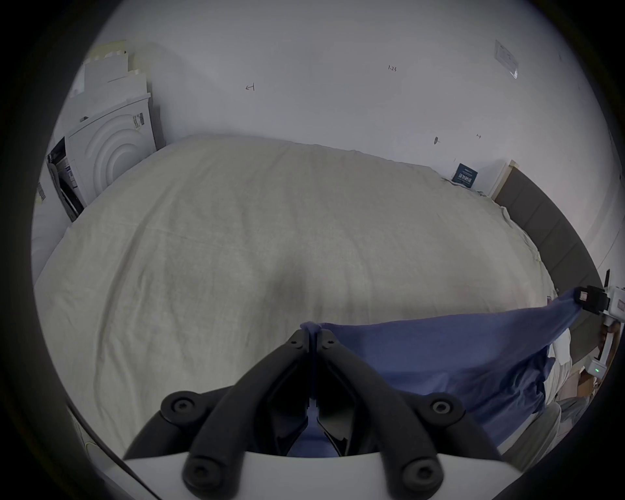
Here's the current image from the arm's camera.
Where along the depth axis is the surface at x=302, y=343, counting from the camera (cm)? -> It's 8.9 cm away.
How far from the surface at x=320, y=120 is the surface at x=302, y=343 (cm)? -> ~94.2 cm
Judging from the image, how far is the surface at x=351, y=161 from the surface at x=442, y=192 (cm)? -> Just about 40.8 cm.
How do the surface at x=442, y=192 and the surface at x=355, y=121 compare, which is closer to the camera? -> Closer: the surface at x=442, y=192
